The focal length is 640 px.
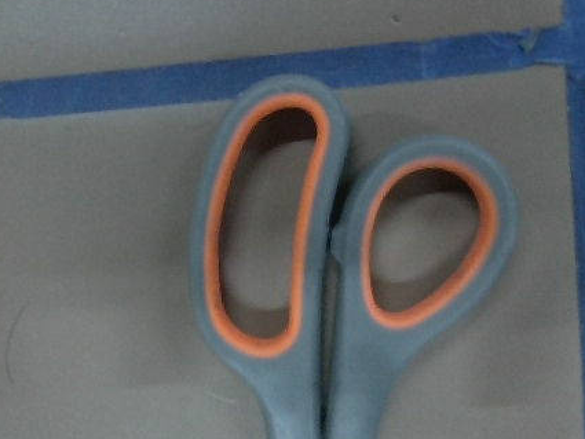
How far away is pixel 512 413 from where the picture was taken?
0.169 meters

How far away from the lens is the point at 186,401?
0.169m

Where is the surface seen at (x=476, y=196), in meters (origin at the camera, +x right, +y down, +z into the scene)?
(0.046, -0.006, 0.164)

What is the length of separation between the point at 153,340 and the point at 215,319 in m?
0.019

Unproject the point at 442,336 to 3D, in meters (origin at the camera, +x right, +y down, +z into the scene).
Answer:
(0.039, 0.031, 0.169)

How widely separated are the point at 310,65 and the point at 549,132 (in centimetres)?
6.2

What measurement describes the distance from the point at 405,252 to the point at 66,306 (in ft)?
0.297

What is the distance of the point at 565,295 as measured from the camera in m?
0.168

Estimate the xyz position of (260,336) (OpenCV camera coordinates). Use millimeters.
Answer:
(-8, 31, 168)

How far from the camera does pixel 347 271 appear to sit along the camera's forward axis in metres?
0.159

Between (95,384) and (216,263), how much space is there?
1.85 inches

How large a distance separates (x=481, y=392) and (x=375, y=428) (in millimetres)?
29

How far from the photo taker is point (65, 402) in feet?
0.552

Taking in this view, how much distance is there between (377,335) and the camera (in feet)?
0.527

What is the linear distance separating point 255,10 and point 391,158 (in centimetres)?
5.1

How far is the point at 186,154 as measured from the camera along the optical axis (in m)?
0.166

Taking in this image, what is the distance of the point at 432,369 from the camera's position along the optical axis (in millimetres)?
169

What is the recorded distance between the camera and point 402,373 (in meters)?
0.168
